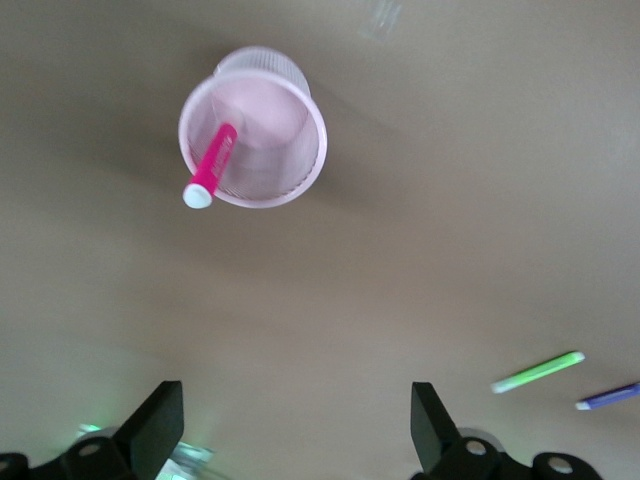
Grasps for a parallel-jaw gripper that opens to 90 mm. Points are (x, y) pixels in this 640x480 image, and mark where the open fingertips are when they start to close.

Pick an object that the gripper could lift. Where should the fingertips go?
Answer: [[183, 184], [319, 192]]

